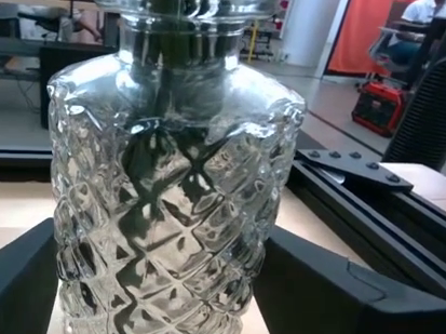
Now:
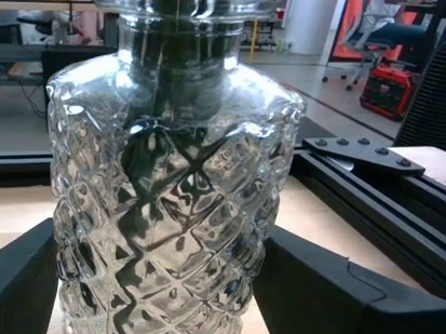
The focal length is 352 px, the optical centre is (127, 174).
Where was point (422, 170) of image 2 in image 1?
[410, 186]
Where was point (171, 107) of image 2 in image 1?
moved
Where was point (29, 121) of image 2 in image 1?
[25, 116]
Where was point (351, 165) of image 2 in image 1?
[342, 178]
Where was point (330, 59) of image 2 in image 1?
[326, 73]
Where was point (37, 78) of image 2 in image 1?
[34, 73]
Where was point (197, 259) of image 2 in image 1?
moved
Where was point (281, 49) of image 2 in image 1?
[277, 59]
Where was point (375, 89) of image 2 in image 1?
[367, 104]
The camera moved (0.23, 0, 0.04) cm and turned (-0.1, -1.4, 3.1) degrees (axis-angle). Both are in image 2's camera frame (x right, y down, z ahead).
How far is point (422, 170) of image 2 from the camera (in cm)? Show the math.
Match in image 1: (410, 186)
Lens distortion: too large to triangulate
Depth ≈ 25.1 cm
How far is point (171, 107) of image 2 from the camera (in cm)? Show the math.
Match in image 1: it moved, so can't triangulate
Depth ≈ 6.8 cm
